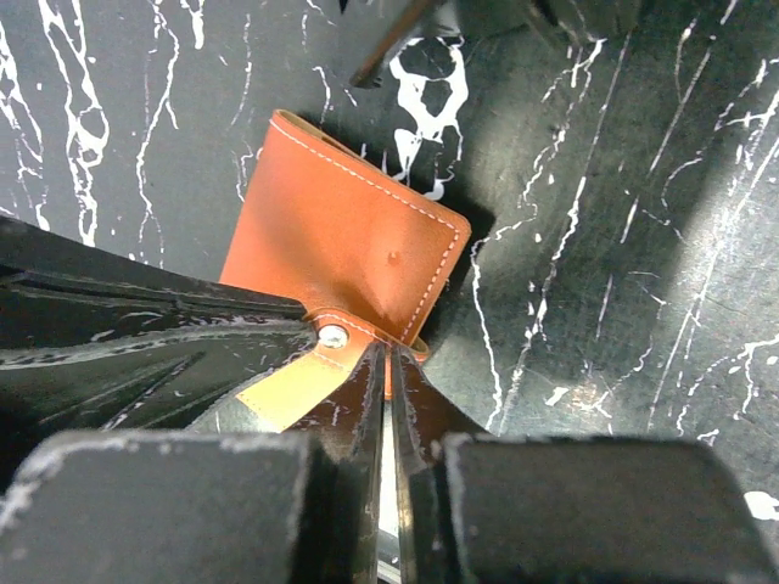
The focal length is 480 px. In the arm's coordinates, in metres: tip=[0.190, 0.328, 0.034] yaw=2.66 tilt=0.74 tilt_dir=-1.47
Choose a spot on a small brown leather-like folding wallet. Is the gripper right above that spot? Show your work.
Small brown leather-like folding wallet: at (334, 236)
Where the gripper would land: (418, 336)
Error right in the image ≈ -0.021 m
Error up in the image ≈ 0.036 m
Image right, in the arm's axes = (cos(yaw), sin(yaw)) = (cos(2.66), sin(2.66)) = (-0.886, 0.463)
Image up, in the arm's axes = (-sin(yaw), cos(yaw)) = (-0.463, -0.886)
Move = error right * image right + error up * image up = -0.021 * (-0.886, 0.463) + 0.036 * (-0.463, -0.886) = (0.002, -0.042) m
Target = tip + move = (0.190, 0.328) + (0.002, -0.042) = (0.192, 0.286) m
Length of the move = sqrt(0.002^2 + (-0.042)^2) = 0.042 m
Lined up (within 0.02 m)? 0.042 >= 0.02, so no
